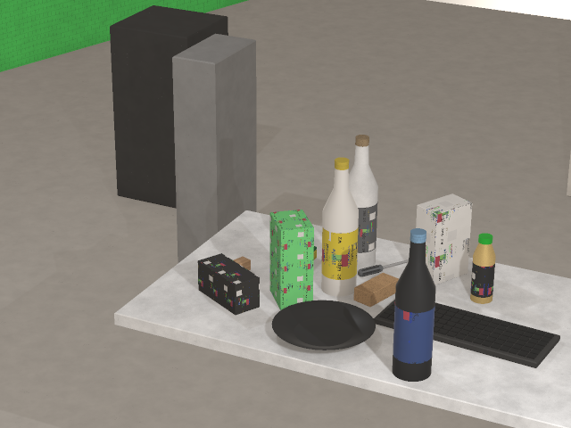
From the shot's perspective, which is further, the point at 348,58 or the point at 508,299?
the point at 348,58

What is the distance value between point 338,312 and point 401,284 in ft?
1.045

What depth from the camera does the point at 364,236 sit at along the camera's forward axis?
3.164m

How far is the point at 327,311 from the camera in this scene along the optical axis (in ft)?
9.815

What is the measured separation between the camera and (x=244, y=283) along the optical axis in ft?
9.772

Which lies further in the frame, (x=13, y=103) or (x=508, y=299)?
(x=13, y=103)

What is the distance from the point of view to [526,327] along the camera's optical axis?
292.0 cm

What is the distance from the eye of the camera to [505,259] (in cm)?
474.9

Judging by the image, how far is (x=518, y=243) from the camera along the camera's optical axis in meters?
4.856

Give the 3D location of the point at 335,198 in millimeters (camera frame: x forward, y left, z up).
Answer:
(3002, -104, 33)

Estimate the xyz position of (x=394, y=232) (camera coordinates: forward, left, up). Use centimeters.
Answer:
(493.4, -37.6, -6.3)

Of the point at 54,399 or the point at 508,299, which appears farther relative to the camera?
the point at 54,399

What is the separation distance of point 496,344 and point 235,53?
1.802 meters

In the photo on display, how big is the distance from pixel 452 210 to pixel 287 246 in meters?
0.382

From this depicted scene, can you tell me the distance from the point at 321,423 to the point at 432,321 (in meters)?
1.181

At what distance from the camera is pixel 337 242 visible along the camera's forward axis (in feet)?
9.918

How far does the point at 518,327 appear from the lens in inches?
114.95

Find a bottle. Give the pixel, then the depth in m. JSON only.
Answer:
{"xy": [483, 270], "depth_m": 3.017}
